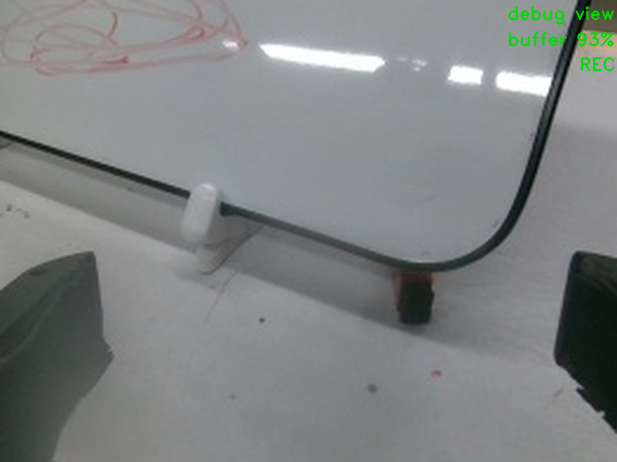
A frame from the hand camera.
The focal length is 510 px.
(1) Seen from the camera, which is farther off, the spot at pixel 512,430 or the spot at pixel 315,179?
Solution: The spot at pixel 315,179
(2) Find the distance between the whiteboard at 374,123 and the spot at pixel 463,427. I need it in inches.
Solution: 3.9 inches
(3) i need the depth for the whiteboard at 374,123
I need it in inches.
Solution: 6.8 inches
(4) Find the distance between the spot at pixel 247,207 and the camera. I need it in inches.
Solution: 7.4 inches
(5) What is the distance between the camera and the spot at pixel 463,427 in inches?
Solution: 6.1 inches
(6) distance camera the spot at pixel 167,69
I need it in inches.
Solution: 8.0 inches
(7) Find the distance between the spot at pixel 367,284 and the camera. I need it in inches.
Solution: 7.8 inches
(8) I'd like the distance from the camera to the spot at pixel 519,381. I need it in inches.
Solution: 6.5 inches
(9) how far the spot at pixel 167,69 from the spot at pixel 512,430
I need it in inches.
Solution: 7.0 inches
